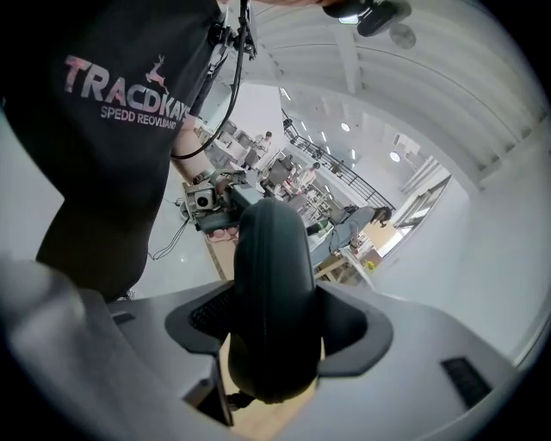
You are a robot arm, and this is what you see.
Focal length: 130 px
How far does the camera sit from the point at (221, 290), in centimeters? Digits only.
8
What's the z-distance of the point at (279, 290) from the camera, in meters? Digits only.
0.08
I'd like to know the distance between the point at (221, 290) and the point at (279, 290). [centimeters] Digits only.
4
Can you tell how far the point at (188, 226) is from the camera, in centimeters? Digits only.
132
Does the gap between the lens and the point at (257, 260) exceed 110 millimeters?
no
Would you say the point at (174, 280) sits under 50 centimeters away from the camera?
no
